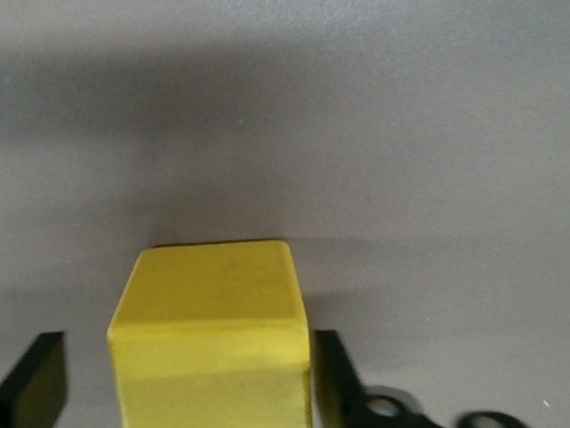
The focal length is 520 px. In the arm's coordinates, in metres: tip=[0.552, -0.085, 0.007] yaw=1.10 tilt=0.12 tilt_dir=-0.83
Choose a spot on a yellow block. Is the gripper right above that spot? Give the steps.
Yellow block: at (212, 366)
Spot straight below the gripper: (188, 349)
Offset right in the picture ≈ 0.009 m
Offset up in the picture ≈ 0.013 m (measured parallel to the ground, though from here the point appears below the landing spot)
Picture right, in the arm's axes = (cos(yaw), sin(yaw)) = (cos(1.10), sin(1.10)) = (0.454, 0.891)
Picture up, in the arm's axes = (-sin(yaw), cos(yaw)) = (-0.891, 0.454)
Move = offset right * picture right + offset up * picture up = 0.009 * (0.454, 0.891) + 0.013 * (-0.891, 0.454) = (-0.007, 0.014) m
New position = tip + move = (0.552, -0.085) + (-0.007, 0.014) = (0.545, -0.071) m
Length of the move = sqrt((-0.007)^2 + 0.014^2) = 0.016 m
Lined up (within 0.02 m)? 0.016 < 0.02, so yes
